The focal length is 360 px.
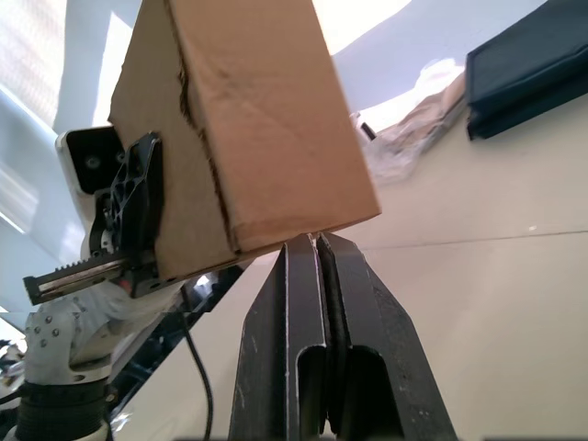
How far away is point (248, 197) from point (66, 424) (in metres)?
0.254

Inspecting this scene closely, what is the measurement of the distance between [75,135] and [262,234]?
15.1cm

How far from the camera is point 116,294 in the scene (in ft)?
0.732

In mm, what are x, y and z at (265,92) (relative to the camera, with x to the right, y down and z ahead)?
(-10, -43, 121)

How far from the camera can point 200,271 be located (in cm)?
15.4

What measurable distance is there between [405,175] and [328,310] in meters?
0.489

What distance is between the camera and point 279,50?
0.129m

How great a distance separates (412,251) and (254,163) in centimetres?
31.5

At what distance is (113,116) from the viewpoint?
21.1cm

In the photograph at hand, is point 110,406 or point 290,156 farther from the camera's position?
point 110,406

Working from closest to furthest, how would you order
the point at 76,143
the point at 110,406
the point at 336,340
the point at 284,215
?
the point at 336,340 < the point at 284,215 < the point at 76,143 < the point at 110,406

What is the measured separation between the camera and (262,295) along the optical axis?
0.236 ft

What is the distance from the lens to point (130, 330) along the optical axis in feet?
0.841

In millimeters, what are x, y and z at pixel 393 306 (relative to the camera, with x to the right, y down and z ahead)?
(19, 17, 68)

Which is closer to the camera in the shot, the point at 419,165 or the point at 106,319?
the point at 106,319

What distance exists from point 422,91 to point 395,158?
0.156m

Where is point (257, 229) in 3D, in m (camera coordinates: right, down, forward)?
(-0.011, 0.003, 0.109)

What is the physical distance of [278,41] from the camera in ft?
0.425

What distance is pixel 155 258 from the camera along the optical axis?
192 mm

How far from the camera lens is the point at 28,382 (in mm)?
250

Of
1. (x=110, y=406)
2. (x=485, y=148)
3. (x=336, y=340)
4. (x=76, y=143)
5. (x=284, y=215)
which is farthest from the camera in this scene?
(x=485, y=148)

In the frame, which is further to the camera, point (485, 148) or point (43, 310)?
point (485, 148)

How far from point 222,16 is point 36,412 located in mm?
282
